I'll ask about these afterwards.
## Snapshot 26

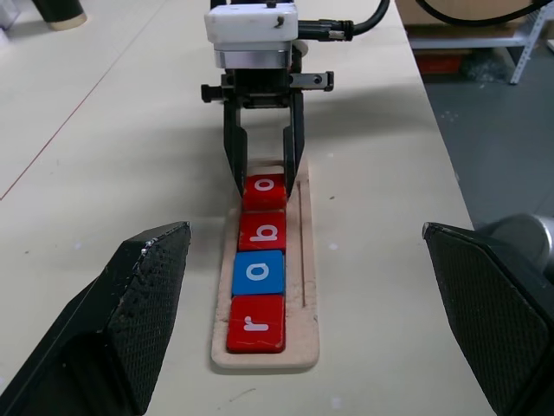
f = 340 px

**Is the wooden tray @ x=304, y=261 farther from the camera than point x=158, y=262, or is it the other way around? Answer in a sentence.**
The wooden tray @ x=304, y=261 is more distant.

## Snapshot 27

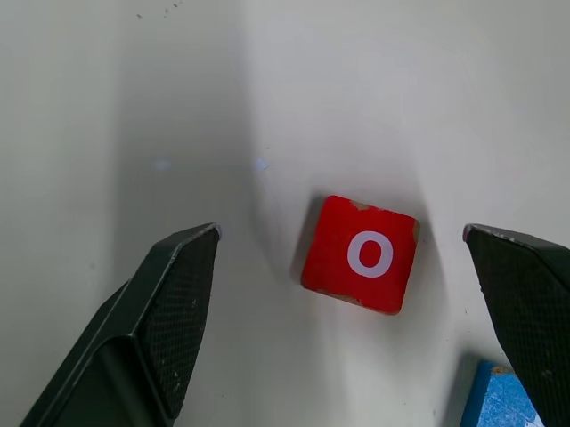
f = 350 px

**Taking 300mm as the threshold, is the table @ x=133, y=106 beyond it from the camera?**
No.

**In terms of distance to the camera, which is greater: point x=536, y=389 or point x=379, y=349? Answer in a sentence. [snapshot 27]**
That would be point x=379, y=349.

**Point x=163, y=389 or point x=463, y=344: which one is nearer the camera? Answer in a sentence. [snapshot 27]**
Point x=163, y=389 is the nearer one.

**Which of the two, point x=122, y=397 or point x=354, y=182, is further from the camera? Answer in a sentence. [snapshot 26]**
I think point x=354, y=182.

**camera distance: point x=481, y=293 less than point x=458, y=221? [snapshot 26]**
Yes.

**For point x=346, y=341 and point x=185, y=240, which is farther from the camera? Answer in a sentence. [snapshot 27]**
Point x=346, y=341, it's more distant.

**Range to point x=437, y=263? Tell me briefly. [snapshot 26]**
Approximately 95mm.

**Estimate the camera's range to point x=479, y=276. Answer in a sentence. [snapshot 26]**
The depth is 75mm.

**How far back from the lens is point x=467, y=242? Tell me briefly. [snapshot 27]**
Roughly 95mm from the viewpoint.

